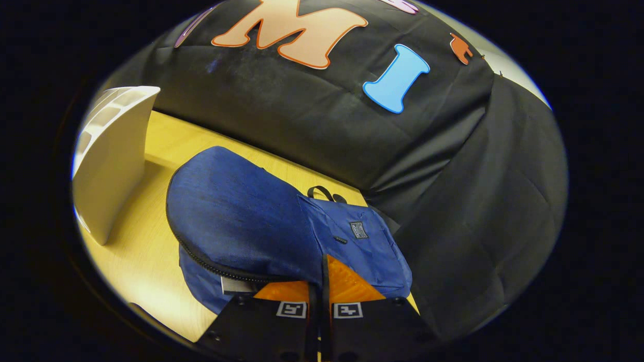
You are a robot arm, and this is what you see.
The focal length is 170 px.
**Question:** From the camera's point of view, which is nearer: the point at (267, 89) or the point at (410, 135)?
**Answer:** The point at (267, 89)

**Question:** Please identify which of the point at (238, 148) and the point at (274, 96) is nearest the camera.
**Answer:** The point at (274, 96)

**Question:** Please tell me whether the point at (456, 242) or the point at (378, 205) is farther from the camera.
**Answer:** The point at (378, 205)

**Question:** Depth estimate for the point at (271, 266), please. [cm]
**Answer:** 9.6 centimetres

